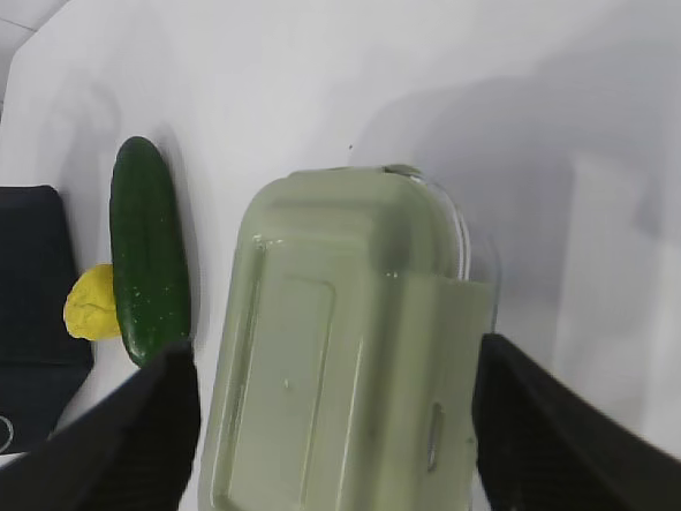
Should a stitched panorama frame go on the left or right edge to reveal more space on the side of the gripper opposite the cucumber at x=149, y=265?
right
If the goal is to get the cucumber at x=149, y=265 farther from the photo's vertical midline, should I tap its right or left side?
right
